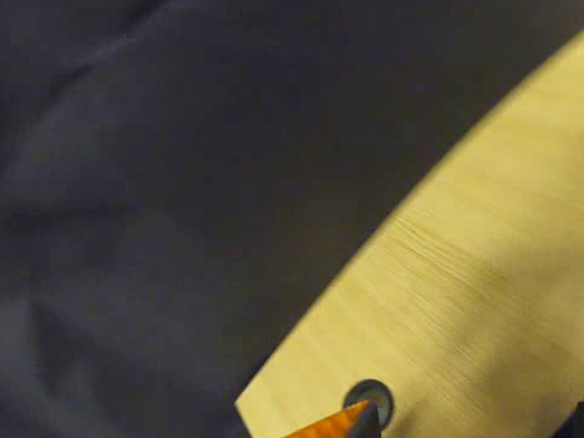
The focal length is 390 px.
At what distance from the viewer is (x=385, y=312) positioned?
0.250 m

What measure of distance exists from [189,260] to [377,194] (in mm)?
183

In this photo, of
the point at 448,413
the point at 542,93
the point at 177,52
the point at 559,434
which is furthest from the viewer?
the point at 542,93

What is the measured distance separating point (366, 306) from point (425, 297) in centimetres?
4.9

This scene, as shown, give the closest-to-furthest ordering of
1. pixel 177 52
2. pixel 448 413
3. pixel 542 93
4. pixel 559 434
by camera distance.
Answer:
pixel 559 434 < pixel 448 413 < pixel 177 52 < pixel 542 93

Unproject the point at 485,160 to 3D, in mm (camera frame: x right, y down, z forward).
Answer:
(152, -57, 279)

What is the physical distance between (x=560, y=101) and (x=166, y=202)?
0.340 metres

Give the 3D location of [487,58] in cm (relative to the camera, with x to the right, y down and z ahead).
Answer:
(17.5, -19.2, 32.4)

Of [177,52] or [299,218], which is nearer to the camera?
[177,52]

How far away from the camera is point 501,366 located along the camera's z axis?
0.166m

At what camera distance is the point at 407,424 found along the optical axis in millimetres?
186

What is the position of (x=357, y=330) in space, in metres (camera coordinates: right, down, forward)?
(0.043, 0.088, 0.260)

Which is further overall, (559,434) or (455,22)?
(455,22)

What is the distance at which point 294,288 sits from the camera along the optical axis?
36.7 cm

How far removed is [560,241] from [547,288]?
37 millimetres

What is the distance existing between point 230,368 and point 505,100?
0.419m

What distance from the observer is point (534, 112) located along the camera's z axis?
0.916 feet

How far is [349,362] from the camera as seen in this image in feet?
0.807

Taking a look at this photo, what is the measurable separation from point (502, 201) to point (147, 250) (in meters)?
0.274

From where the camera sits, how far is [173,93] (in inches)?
9.62

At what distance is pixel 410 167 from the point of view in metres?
0.352

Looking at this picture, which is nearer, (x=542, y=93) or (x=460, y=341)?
(x=460, y=341)

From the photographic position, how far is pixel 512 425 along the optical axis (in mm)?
141
